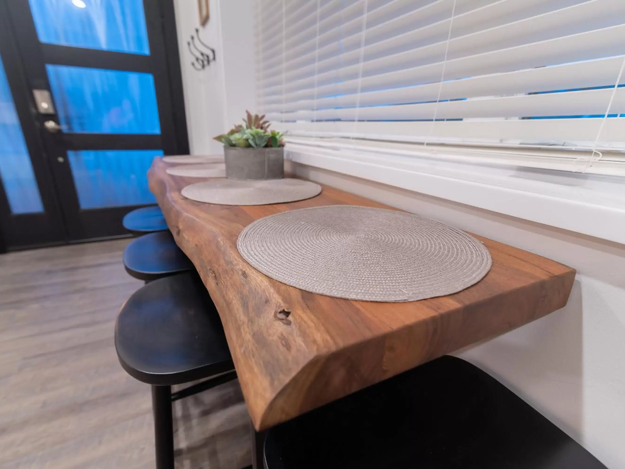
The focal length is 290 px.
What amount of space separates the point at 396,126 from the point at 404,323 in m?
0.69

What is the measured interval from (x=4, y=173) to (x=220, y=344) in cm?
263

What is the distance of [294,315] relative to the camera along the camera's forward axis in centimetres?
31

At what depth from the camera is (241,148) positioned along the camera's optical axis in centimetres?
99

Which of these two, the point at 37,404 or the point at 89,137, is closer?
the point at 37,404

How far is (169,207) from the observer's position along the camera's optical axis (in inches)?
30.6

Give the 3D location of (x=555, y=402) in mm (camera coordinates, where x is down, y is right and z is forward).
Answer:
(293, 422, 518)

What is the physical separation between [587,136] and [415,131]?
37 cm

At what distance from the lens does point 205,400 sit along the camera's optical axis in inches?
42.6

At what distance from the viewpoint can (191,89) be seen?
96.5 inches

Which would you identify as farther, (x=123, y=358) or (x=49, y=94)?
(x=49, y=94)

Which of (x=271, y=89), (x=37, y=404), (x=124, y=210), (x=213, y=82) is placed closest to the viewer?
(x=37, y=404)

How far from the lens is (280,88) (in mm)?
1516

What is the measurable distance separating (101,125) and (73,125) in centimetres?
18

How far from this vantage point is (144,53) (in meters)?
2.29

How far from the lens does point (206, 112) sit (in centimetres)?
225

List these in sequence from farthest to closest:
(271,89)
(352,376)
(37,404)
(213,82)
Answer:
(213,82) > (271,89) > (37,404) > (352,376)

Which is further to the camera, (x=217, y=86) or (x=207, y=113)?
(x=207, y=113)

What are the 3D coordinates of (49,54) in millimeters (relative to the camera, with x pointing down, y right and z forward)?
(-1281, -1871, 1998)

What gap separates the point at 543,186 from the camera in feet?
1.63

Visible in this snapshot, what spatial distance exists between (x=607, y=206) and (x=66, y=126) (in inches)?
118

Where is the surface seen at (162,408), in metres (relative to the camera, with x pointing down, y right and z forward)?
(0.40, -0.34, 0.65)

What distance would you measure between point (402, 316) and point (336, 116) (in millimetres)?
976
